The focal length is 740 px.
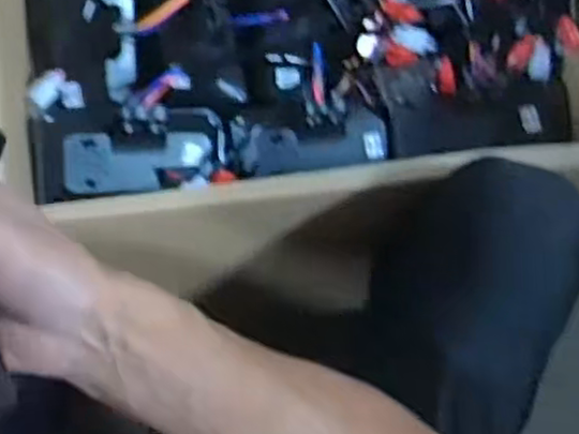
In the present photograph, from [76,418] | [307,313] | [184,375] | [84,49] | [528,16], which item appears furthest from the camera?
[528,16]

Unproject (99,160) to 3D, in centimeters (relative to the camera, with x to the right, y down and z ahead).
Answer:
(-15.3, -4.6, 59.5)

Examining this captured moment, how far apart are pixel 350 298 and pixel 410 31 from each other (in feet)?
0.89

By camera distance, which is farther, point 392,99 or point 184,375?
point 392,99

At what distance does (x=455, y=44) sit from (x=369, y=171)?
0.708 ft

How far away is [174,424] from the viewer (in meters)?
0.39

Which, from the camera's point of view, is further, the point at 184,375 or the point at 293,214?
the point at 293,214

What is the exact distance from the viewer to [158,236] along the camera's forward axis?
0.54m

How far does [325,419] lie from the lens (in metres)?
0.40

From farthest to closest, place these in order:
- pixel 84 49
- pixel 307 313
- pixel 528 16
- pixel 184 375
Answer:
pixel 528 16, pixel 84 49, pixel 307 313, pixel 184 375

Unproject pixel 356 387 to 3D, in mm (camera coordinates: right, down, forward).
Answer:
(39, 98, 431)

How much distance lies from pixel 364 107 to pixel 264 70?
98mm

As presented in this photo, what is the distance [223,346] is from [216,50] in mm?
341

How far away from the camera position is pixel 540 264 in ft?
1.64

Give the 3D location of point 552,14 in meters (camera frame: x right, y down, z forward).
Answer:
(0.239, -0.184, 0.678)

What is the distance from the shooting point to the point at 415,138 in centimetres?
67.4

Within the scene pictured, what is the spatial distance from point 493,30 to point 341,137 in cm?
18.3

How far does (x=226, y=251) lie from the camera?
0.55 meters

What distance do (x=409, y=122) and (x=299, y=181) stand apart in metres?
0.16

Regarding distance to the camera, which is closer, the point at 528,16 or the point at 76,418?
the point at 76,418

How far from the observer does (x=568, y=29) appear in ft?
2.22

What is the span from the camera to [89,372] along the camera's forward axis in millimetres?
371

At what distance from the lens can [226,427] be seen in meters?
0.39
